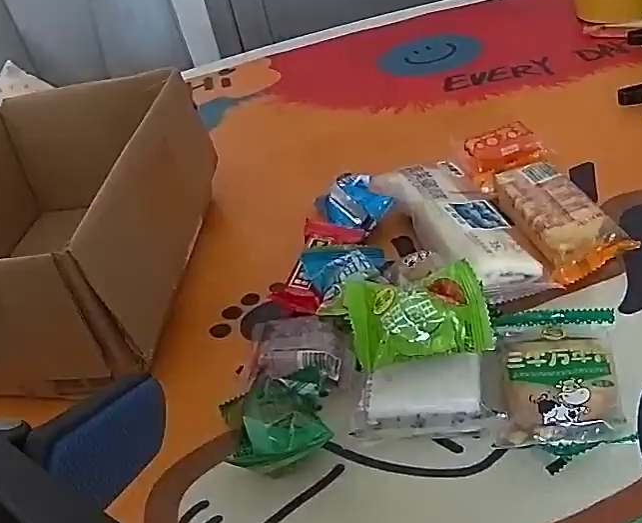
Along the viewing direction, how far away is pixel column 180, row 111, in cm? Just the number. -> 45.9
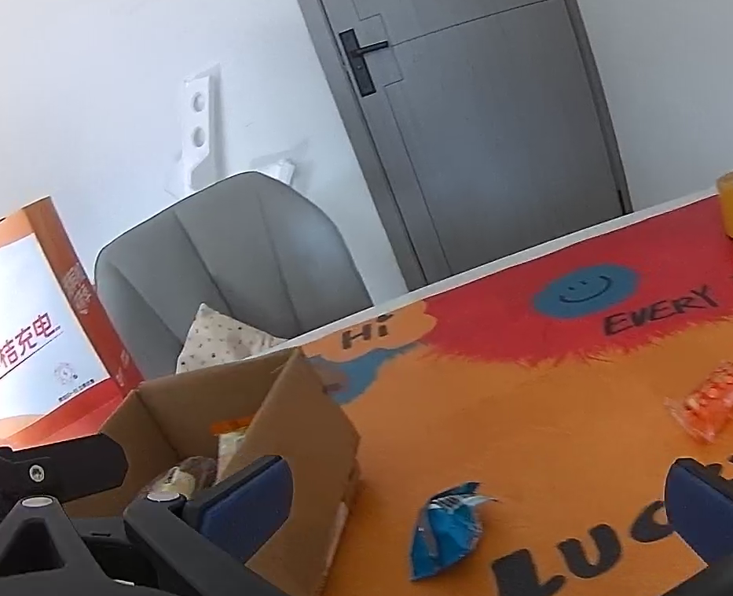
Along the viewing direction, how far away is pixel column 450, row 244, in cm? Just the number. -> 204.4
